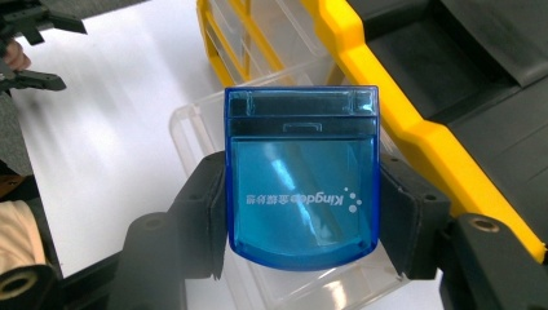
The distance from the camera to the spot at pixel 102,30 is 50.5 centimetres.
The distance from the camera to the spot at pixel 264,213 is 7.8 centimetres.
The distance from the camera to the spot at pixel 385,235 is 8.3 centimetres.
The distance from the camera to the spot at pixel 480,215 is 6.8 centimetres.
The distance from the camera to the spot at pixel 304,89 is 7.8 centimetres.
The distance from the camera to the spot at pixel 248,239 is 7.8 centimetres.
